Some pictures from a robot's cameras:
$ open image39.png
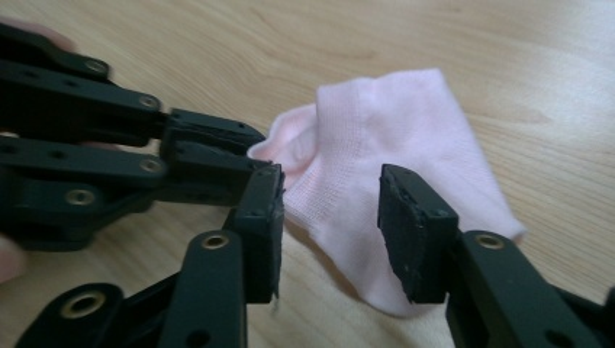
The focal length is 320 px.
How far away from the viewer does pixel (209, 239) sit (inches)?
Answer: around 2.6 in
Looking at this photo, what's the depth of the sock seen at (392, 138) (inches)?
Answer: around 4.9 in
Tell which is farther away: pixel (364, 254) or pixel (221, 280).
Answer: pixel (364, 254)
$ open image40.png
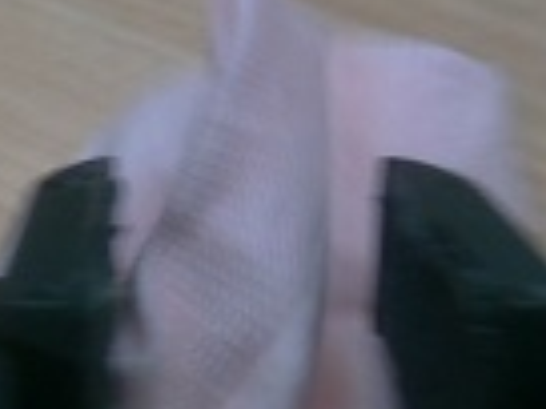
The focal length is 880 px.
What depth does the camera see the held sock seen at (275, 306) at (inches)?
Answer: around 3.7 in
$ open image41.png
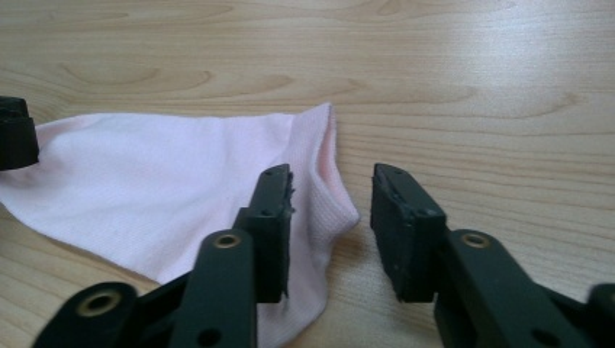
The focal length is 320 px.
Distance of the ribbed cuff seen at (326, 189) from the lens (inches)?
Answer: around 3.8 in
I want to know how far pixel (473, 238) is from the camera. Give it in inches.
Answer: around 2.7 in
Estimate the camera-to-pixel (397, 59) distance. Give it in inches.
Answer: around 5.9 in
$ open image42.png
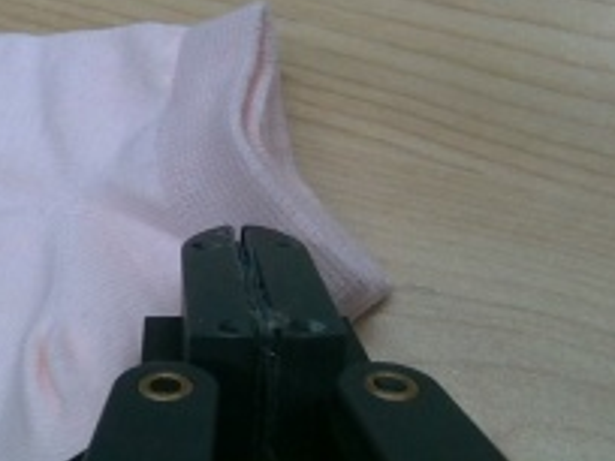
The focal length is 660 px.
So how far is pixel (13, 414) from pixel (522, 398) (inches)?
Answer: around 3.0 in
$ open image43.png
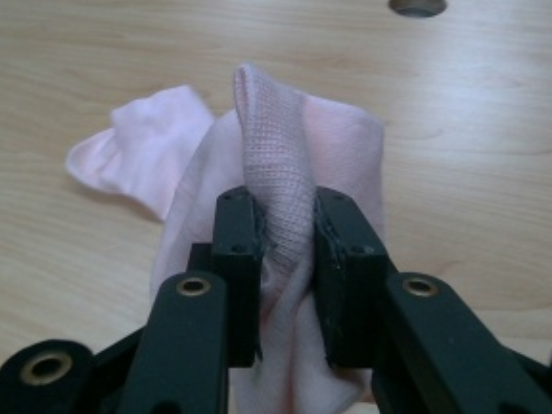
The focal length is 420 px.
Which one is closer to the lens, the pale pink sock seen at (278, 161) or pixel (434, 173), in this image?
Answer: the pale pink sock seen at (278, 161)
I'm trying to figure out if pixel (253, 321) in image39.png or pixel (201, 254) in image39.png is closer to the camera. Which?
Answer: pixel (201, 254) in image39.png
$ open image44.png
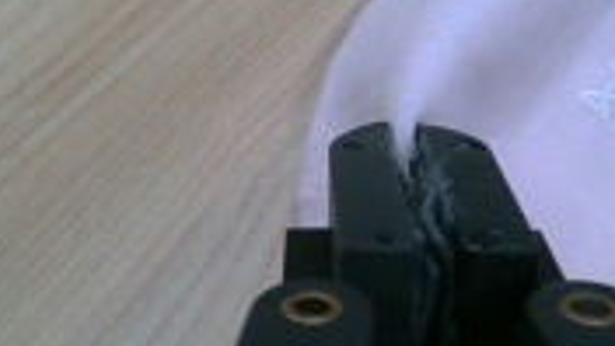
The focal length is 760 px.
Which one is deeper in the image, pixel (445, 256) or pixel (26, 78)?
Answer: pixel (26, 78)
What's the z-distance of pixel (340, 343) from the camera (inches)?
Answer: around 2.7 in
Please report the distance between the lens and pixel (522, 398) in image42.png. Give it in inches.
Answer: around 4.2 in
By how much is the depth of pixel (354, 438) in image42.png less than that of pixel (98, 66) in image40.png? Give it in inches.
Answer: 3.9 in
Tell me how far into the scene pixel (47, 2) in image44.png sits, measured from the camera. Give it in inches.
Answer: around 5.8 in
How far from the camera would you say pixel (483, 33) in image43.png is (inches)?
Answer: around 13.4 in
